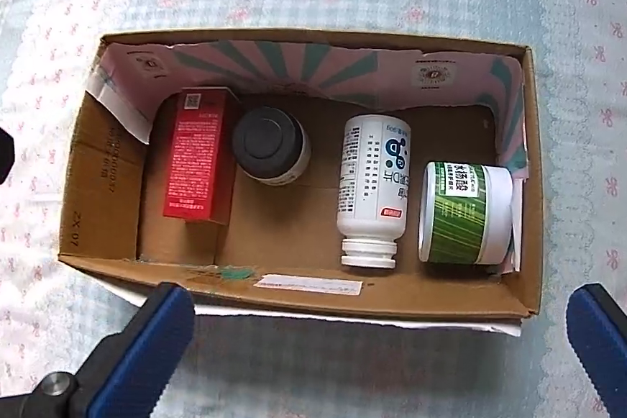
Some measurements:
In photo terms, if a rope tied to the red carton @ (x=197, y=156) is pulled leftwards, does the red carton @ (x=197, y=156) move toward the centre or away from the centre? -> Away from the centre
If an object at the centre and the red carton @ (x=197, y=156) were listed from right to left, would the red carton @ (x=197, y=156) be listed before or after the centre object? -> After
